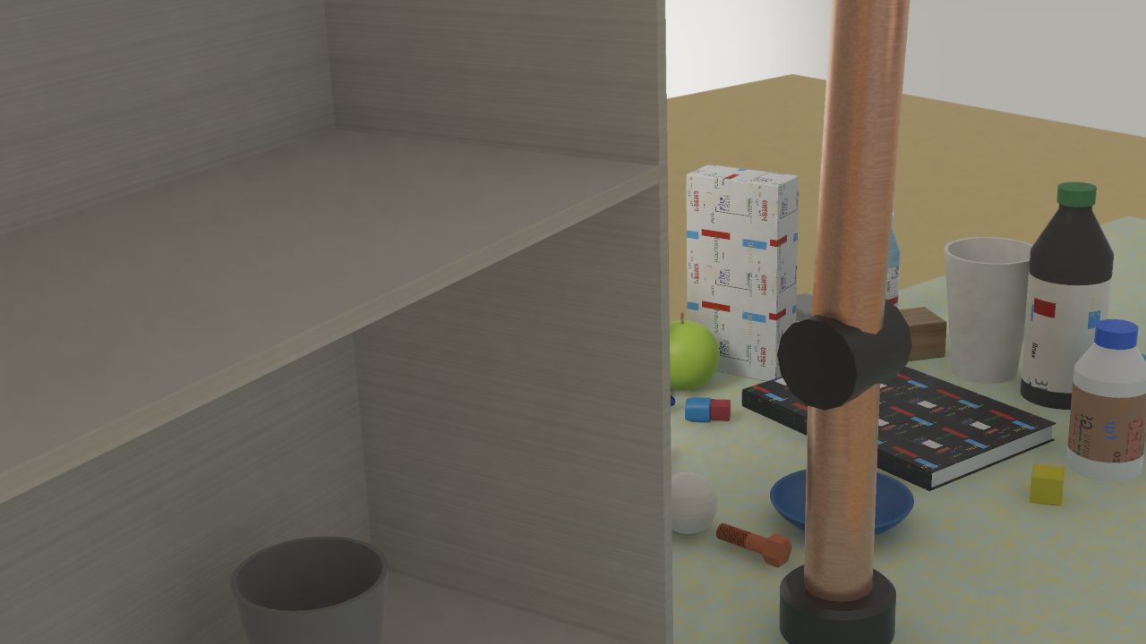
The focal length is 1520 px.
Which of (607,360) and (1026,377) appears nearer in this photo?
(607,360)

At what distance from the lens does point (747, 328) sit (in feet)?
4.387

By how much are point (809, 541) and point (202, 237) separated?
41.5 centimetres

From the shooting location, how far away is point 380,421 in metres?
0.984

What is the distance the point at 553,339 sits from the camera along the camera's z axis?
2.916 feet

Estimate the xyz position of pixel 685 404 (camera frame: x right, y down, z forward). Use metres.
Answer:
(0.093, 0.069, 1.259)

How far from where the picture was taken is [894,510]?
108.4 cm

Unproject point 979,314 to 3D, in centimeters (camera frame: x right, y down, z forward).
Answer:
(34.6, -0.6, 129.6)

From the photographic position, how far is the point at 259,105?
86.8 centimetres

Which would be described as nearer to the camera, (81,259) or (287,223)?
(81,259)

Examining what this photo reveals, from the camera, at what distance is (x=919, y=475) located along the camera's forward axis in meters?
1.135

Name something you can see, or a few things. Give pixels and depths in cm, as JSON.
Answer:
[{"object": "block", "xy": [1047, 485], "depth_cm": 109.8}, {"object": "box", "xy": [742, 263], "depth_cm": 131.9}]

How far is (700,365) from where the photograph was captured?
4.269 ft

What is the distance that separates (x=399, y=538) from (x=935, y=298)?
73.3 centimetres

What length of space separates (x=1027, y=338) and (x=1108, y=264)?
91mm

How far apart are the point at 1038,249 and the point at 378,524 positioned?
0.593 meters

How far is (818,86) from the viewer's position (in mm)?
7184
